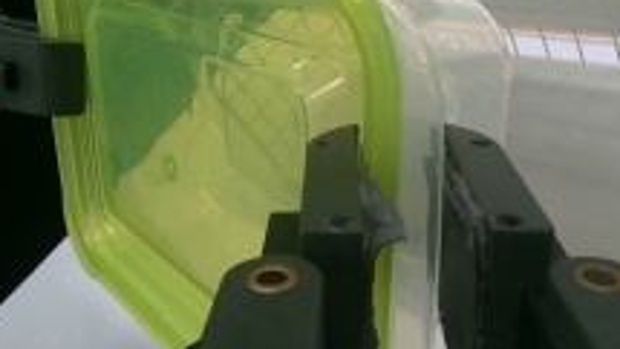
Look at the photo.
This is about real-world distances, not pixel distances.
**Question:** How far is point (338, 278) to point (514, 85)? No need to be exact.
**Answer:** around 38 centimetres

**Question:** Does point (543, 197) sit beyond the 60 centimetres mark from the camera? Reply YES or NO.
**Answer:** NO

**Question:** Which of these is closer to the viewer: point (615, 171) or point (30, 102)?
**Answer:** point (30, 102)

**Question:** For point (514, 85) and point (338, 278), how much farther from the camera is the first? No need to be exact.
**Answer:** around 35 centimetres

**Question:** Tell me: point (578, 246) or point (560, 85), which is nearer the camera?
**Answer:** point (578, 246)

